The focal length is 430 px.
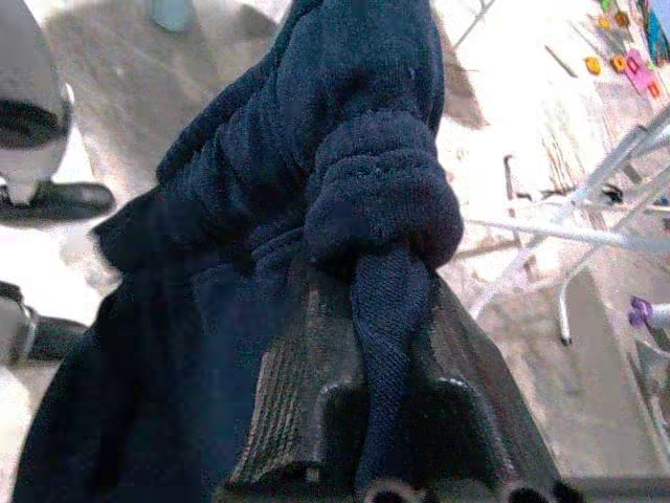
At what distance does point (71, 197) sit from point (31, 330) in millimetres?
324

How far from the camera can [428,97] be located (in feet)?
0.265

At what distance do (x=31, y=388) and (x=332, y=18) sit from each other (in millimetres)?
796

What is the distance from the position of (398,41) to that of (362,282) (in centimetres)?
4.6

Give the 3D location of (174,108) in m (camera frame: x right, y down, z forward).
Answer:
(-0.342, -0.296, 0.903)

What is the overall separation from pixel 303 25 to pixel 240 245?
58mm

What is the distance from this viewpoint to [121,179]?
0.816 metres

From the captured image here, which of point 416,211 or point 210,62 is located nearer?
point 416,211

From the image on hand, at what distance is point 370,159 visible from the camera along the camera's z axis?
0.226ft

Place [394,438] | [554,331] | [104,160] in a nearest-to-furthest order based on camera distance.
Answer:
[394,438] < [104,160] < [554,331]

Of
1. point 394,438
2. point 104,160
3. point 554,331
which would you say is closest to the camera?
point 394,438

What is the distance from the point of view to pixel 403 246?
0.068 m

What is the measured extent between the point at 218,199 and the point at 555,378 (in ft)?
4.199

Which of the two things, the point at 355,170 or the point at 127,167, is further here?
the point at 127,167

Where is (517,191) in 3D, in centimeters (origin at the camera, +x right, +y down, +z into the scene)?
(56.4, -17.2, 130.1)

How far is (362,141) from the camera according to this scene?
0.237 ft

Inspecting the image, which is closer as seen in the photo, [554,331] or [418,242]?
[418,242]

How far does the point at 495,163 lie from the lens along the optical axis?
1.300 m

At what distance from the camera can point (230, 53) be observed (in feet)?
3.270

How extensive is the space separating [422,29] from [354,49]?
1.4cm

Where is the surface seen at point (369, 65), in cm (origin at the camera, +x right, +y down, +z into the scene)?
(0.6, -3.3, 7.7)

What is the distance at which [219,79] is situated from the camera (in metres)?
0.966

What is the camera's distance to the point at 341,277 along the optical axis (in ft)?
0.242
